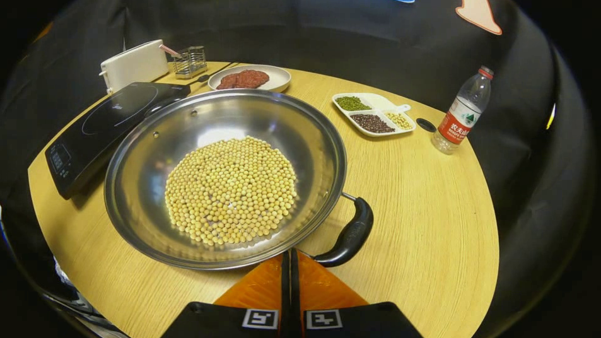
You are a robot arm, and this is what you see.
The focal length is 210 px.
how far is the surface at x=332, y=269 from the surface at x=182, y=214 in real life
about 17.9 centimetres
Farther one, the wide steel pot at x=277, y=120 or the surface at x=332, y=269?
the wide steel pot at x=277, y=120
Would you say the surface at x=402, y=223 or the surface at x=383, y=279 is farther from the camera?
the surface at x=402, y=223
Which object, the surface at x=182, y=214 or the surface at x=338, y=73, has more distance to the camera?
the surface at x=338, y=73
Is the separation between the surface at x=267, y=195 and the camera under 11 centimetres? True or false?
false
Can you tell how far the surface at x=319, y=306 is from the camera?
about 7.6 centimetres
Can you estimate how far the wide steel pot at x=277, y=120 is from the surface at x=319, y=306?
about 25.7 centimetres
